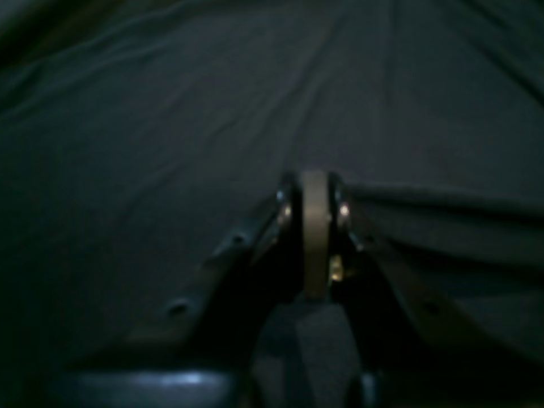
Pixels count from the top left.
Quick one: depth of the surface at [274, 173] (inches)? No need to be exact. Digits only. 10
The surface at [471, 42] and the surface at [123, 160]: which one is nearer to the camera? surface at [123, 160]
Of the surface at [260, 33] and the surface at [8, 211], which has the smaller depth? surface at [8, 211]
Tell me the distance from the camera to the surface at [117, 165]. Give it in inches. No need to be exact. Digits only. 10
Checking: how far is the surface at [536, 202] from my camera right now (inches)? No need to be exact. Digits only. 9
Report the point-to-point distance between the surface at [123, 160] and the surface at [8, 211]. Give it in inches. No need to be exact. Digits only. 3
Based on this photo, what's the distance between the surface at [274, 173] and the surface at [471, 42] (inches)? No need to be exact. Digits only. 10
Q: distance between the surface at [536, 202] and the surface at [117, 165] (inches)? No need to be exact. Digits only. 13
